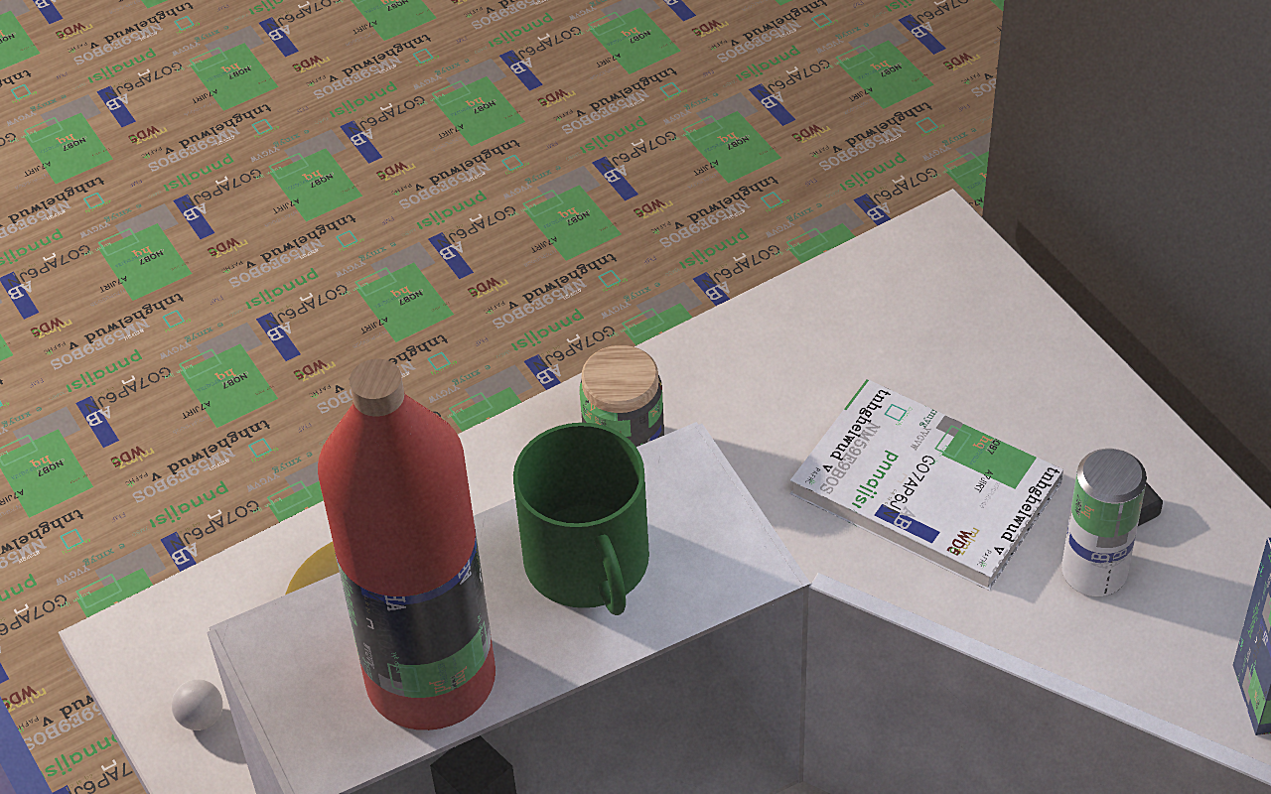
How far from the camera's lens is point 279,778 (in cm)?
162.8

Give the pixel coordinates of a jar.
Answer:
(624,393)

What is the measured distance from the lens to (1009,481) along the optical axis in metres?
2.062

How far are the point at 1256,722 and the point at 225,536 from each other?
1415mm

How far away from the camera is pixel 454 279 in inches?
125.84

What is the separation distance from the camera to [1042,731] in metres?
1.690

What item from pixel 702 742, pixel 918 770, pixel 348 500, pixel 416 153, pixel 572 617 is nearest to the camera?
pixel 348 500

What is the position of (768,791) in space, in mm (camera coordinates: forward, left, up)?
(1903, -101, -301)

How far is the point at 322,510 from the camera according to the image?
209.4 centimetres

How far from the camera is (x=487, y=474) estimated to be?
2.112 meters

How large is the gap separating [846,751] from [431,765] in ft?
1.021

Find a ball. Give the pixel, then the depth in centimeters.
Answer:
[197, 705], 193.5 centimeters

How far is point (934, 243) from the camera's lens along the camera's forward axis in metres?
2.259

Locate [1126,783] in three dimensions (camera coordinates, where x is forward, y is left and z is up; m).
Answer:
(1.683, -0.331, -0.260)

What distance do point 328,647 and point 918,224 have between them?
815 mm

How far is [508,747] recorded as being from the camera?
1.935 metres

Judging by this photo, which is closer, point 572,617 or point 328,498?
point 328,498

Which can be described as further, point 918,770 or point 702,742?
point 702,742

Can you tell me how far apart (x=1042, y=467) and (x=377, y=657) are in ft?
2.298
